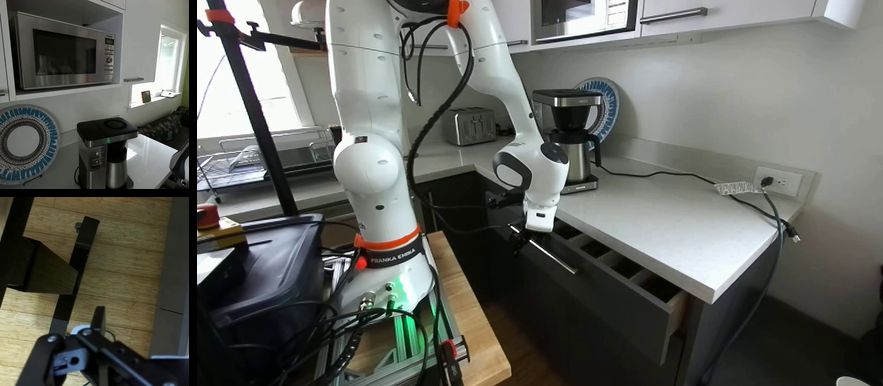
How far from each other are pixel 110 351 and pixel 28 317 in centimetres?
99.0

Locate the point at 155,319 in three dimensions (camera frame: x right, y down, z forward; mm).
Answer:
(277, 128, 846)

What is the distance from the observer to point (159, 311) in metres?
0.800

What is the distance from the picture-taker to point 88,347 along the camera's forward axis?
0.346 ft

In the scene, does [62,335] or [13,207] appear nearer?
[13,207]

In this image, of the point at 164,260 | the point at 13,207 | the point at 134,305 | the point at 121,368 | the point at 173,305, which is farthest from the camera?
the point at 134,305

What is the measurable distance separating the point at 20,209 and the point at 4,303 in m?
0.863

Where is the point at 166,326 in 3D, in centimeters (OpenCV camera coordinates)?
(25.1, 12.4, 65.3)

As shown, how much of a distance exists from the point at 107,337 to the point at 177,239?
577 millimetres

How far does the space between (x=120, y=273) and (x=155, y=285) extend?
0.189m

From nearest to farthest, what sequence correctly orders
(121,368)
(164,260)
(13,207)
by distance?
(121,368)
(13,207)
(164,260)

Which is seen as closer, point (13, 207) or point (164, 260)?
point (13, 207)

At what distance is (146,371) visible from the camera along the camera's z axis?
7.3cm

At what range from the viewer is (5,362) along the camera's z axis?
1.022m

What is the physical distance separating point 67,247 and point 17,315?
0.418 metres

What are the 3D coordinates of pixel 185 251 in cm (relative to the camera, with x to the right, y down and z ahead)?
(28.1, -12.4, 56.6)

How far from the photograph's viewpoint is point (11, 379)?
1019 millimetres

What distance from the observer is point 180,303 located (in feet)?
1.738

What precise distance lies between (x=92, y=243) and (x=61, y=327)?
1.343ft

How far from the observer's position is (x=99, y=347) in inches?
3.75

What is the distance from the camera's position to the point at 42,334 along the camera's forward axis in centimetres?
101.1

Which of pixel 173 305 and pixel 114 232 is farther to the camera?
pixel 114 232

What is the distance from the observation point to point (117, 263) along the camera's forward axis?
3.218 ft
